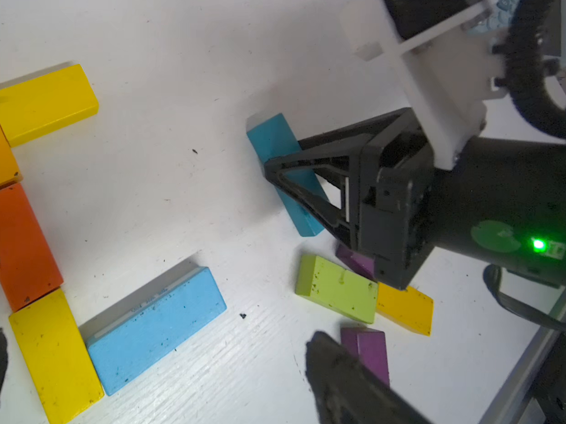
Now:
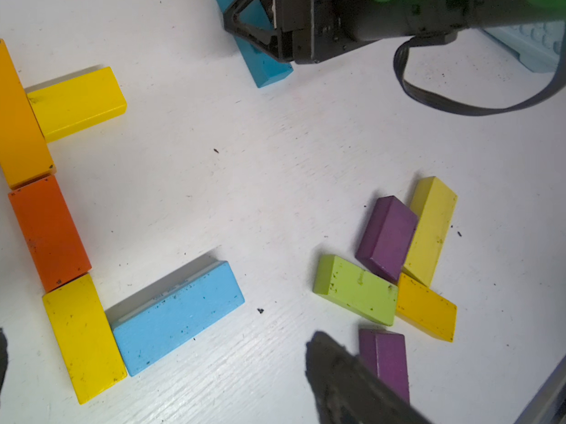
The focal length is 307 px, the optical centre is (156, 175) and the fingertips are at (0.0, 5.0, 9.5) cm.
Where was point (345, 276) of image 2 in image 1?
[327, 276]
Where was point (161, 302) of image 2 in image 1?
[139, 314]
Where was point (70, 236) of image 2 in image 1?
[39, 248]
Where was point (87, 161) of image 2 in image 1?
[56, 166]
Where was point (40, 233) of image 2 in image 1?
[5, 247]
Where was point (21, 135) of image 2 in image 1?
out of view
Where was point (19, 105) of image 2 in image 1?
out of view
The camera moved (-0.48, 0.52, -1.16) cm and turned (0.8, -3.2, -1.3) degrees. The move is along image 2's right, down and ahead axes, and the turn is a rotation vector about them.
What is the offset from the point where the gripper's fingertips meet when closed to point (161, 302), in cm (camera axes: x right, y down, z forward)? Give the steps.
Same point in image 1: (139, 314)
Lens distortion: small
Without the rotation = (139, 314) rotated by (-0.8, 3.2, 1.3) degrees = (153, 319)
Shift in y = 319 - 302 = 17 px
Pixels from centre = 319 - 175 = 144 px
Depth = (focal length × move down - pixels from centre × move ahead) / shift = (307 × 0.52 - 144 × (-1.16)) / 17 = (159.64 - (-167.04)) / 17 = 326.68 / 17 = 19.2 cm
Right of the camera ≈ 0.3 cm
Down from the camera ≈ 7.4 cm
Offset = (right, down, depth) - fingertips = (0.3, 7.4, 19.2) - (0.0, 5.0, 9.5) = (0.3, 2.4, 9.7) cm
If I closed now, would that point be between the fingertips? no
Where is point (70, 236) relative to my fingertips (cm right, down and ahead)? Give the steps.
Same point in image 1: (39, 248)
Lens distortion: small
Without the rotation = (39, 248) rotated by (-0.8, 3.2, 1.3) degrees = (56, 249)
Shift in x = 56 - 70 = -14 px
Pixels from centre = 56 - 156 = -100 px
Depth = (focal length × move right - pixels from centre × move ahead) / shift = (307 × (-0.48) - (-100) × (-1.16)) / (-14) = (-147.36 - 116) / (-14) = -263.36 / (-14) = 18.8 cm
Right of the camera ≈ -5.3 cm
Down from the camera ≈ 3.5 cm
Offset = (right, down, depth) - fingertips = (-5.3, 3.5, 18.8) - (0.0, 5.0, 9.5) = (-5.3, -1.5, 9.3) cm
If I closed now, would that point be between the fingertips? no
